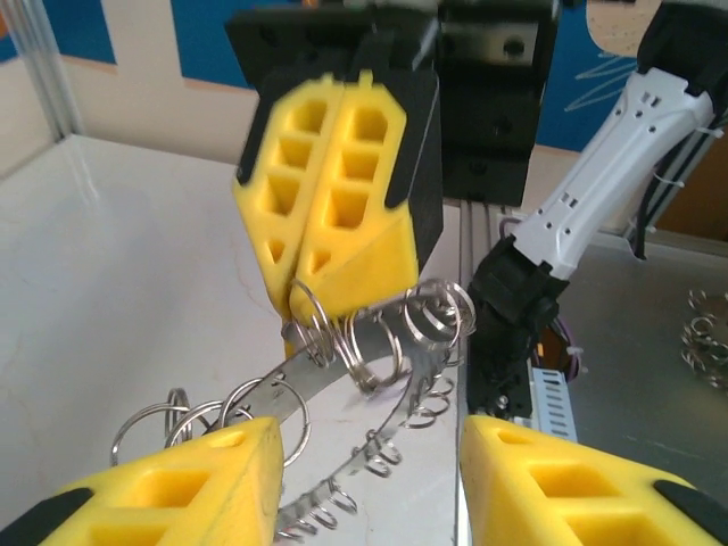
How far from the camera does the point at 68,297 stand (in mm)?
535

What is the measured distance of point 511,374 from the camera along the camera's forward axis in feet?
1.68

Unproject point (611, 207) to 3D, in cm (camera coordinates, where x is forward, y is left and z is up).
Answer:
(41.8, -23.2, 6.1)

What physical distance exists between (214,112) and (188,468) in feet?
2.56

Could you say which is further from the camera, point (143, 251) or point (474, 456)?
point (143, 251)

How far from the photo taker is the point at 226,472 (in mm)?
69

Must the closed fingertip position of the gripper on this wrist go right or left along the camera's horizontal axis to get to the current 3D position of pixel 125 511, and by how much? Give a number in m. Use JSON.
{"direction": "left", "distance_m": 0.034}

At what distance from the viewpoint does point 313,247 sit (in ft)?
0.37

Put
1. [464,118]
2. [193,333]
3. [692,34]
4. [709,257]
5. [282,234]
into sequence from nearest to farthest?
1. [282,234]
2. [464,118]
3. [692,34]
4. [193,333]
5. [709,257]

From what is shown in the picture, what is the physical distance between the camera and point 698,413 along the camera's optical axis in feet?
1.70

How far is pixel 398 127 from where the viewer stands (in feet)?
0.38

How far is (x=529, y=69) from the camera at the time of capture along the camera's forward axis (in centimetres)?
12.9

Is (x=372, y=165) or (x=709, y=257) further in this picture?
(x=709, y=257)

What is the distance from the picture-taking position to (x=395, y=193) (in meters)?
0.11

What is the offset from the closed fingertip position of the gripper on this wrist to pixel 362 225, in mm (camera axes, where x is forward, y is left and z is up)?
(17, 2, 46)

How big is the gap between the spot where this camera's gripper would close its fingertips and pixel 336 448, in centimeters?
37.4

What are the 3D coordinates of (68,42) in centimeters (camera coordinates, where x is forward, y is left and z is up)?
(71.7, 47.9, 37.2)

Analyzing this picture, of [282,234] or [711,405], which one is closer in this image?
[282,234]

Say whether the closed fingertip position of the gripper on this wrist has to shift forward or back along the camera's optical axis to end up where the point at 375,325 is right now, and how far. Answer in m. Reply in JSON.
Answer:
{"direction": "forward", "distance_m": 0.035}

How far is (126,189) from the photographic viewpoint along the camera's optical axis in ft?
2.30

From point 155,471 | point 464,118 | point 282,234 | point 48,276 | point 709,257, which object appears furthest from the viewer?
point 709,257

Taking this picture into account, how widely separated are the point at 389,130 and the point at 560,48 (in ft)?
2.04

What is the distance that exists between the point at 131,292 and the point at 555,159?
65.1 cm

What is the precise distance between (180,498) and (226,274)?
544 mm

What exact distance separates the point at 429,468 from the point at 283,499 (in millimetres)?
141

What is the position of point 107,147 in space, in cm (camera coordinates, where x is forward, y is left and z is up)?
(78.0, 45.2, 22.0)

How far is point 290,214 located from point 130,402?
0.42 m
